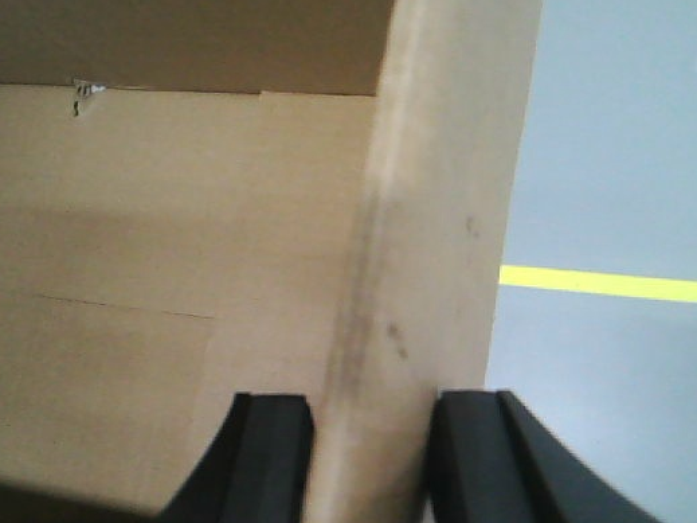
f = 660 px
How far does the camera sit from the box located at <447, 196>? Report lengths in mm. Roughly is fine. 113
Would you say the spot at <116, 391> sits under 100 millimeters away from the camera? nope
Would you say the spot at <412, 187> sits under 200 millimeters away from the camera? yep
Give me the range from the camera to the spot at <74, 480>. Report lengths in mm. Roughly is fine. 338
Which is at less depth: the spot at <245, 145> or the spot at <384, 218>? spot at <384, 218>
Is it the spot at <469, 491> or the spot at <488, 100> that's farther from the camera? spot at <488, 100>
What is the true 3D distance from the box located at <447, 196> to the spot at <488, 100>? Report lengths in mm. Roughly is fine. 33
